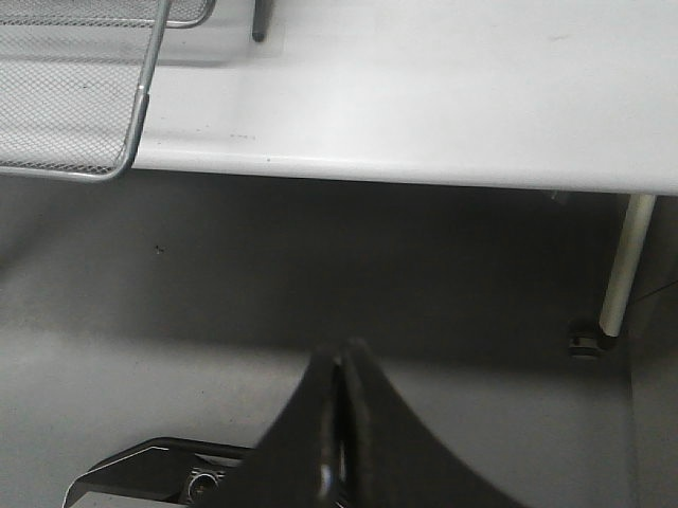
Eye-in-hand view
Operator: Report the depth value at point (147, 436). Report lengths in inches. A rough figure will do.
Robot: Somewhere near 43 in.
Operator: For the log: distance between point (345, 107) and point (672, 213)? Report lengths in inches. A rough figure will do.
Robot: It's about 25 in.
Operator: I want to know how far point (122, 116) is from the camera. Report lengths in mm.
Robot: Point (122, 116) sits about 429 mm away.
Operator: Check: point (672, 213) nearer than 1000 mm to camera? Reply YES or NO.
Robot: YES
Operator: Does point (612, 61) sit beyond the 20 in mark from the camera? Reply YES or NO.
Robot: NO
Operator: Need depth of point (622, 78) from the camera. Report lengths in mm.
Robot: 408 mm or so.
